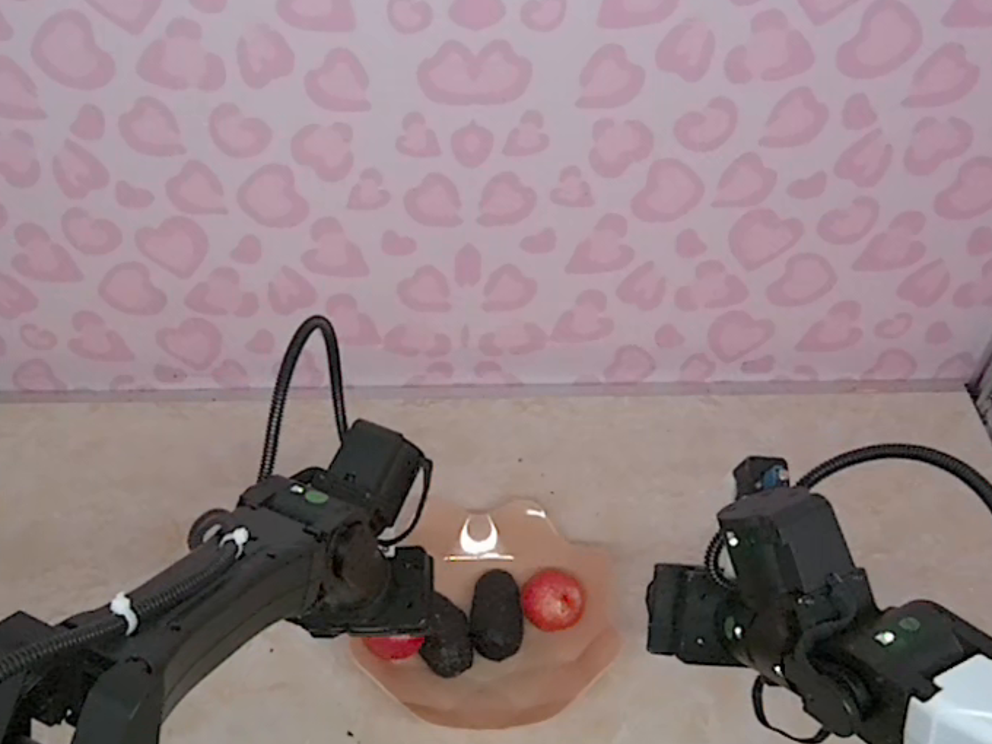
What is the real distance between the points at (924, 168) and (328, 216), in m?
0.583
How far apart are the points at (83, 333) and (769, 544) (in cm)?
82.6
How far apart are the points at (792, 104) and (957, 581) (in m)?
0.486
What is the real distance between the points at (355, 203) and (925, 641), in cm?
69.9
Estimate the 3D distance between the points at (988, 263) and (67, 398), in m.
1.014
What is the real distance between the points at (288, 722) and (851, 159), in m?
0.752
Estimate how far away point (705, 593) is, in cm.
76.0
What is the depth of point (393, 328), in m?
1.206
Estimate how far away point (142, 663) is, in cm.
53.7
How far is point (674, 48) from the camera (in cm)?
96.8
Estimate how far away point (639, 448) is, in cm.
118.6
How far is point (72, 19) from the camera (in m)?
0.940
